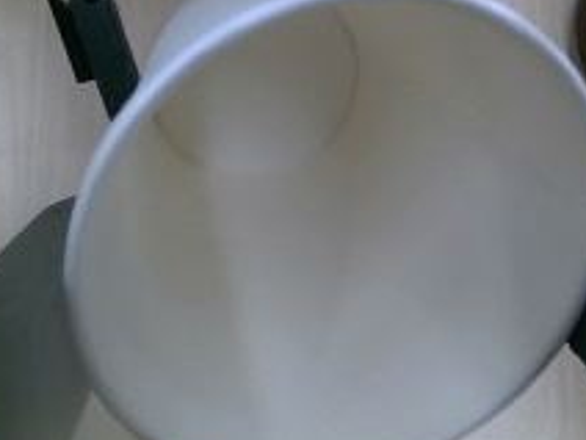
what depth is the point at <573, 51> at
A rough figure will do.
223 millimetres
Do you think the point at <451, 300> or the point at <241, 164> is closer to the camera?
the point at <451, 300>
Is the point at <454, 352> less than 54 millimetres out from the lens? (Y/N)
N
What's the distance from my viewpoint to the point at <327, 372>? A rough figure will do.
96 millimetres
